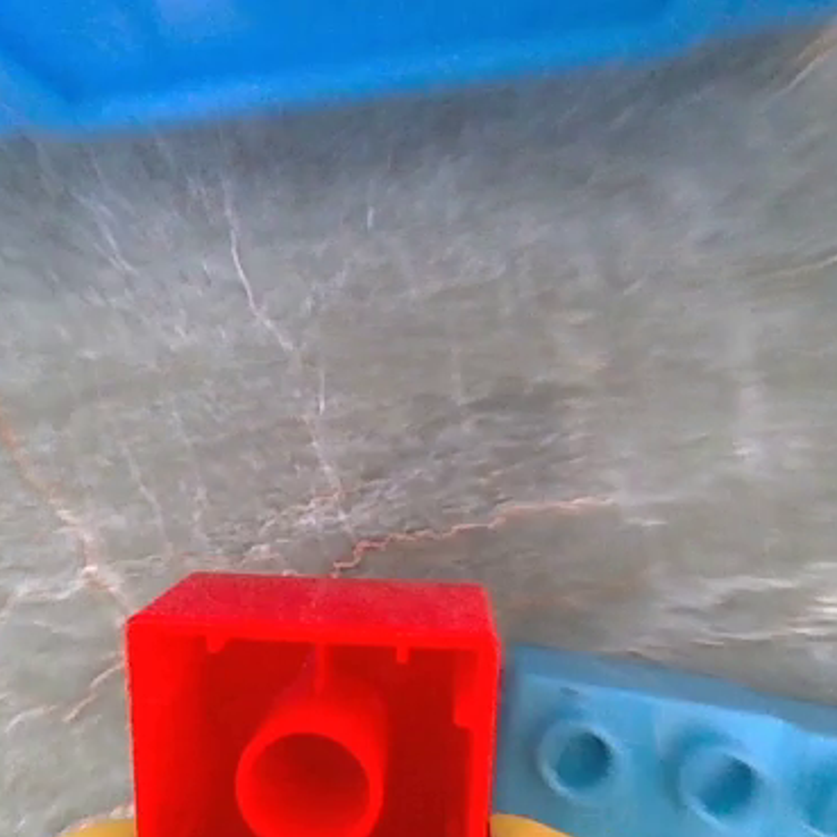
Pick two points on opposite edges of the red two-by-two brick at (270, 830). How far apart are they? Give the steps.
True span ≈ 3.1 cm
Opposite edges: (139, 830), (486, 830)
Apparent span = 486 - 139 = 347 px
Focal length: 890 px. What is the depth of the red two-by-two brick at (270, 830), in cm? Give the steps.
Distance from the camera = focal length * true span / apparent span = 890 * 3.1 / 347 = 8.0 cm
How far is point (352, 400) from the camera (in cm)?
12.5
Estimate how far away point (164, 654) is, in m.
0.082
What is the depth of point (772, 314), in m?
0.116
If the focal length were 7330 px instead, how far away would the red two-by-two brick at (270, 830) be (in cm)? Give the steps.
Distance from the camera = focal length * true span / apparent span = 7330 * 3.1 / 347 = 65.5 cm
